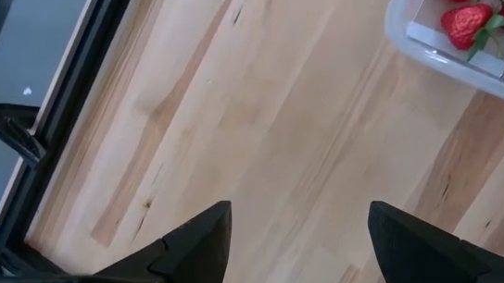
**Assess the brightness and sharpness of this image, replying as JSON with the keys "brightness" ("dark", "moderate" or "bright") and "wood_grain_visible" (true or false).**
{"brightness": "moderate", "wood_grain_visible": true}

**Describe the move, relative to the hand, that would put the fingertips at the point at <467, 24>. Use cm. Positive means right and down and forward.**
12.4, -7.7, 13.9

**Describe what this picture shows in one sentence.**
Two dark gripper fingers reach over a light wooden surface, with a pale container holding red strawberry-like items at the top right and a black-framed object along the left side.

